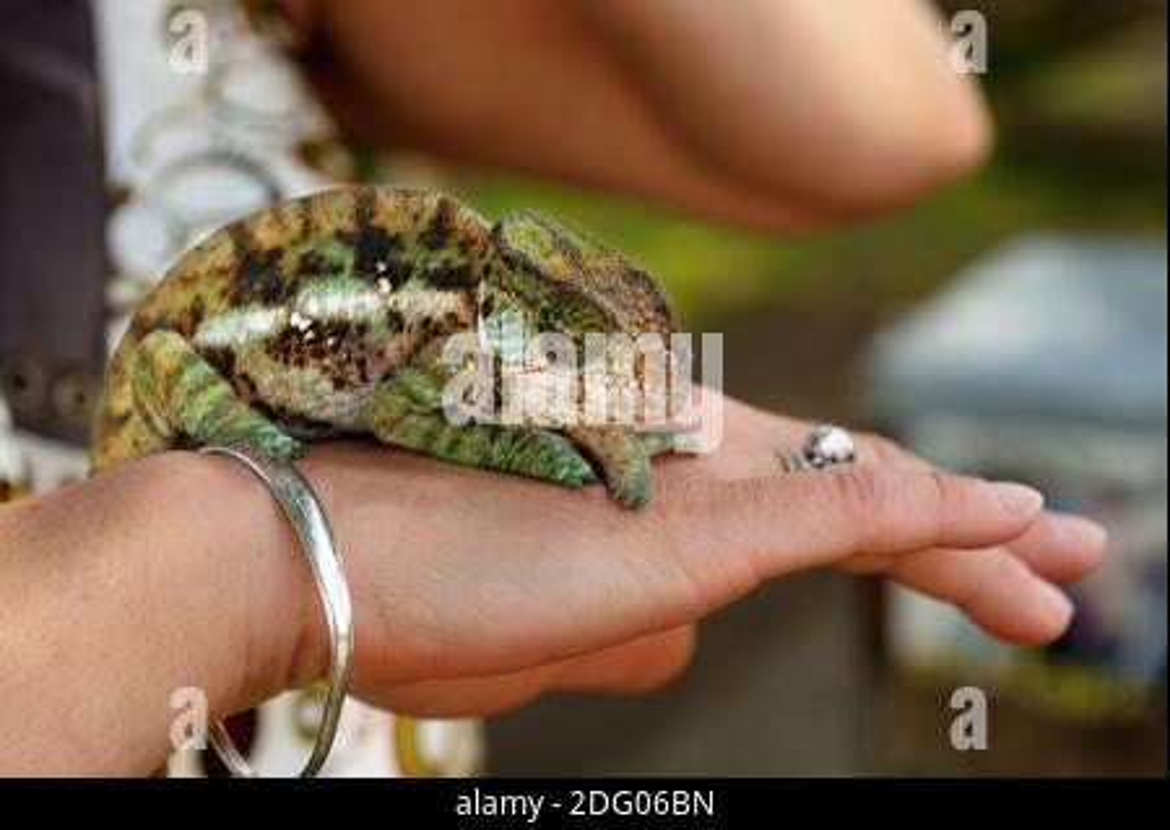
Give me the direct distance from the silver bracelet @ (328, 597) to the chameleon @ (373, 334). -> roughly 7.3 cm
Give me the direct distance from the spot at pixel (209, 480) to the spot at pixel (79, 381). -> roughly 19.6 cm
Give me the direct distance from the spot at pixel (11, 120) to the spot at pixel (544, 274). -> roughly 25.1 cm
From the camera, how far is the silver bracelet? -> roughly 57.7 cm
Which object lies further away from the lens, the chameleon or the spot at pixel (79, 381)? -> the spot at pixel (79, 381)
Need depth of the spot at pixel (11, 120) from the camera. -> roughly 77.5 cm
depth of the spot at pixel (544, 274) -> roughly 57.6 cm
